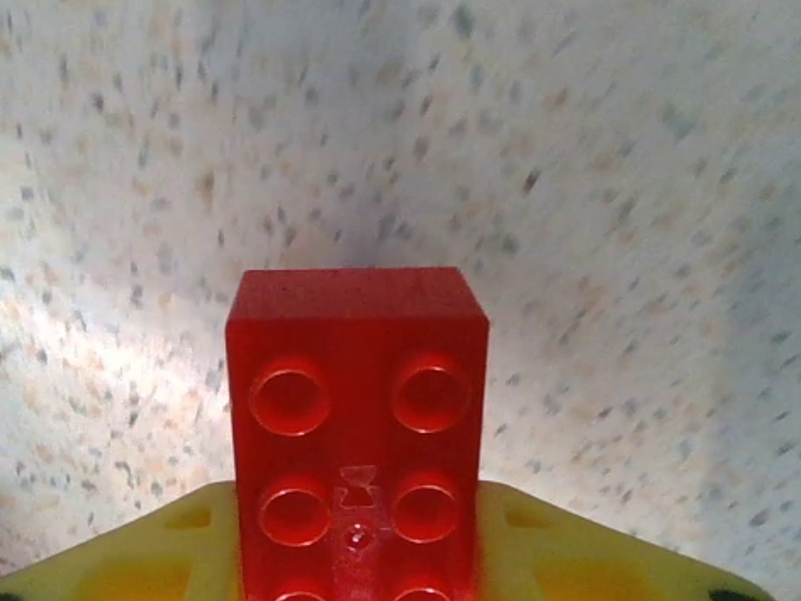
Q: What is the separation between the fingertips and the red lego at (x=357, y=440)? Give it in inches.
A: 0.8 inches.
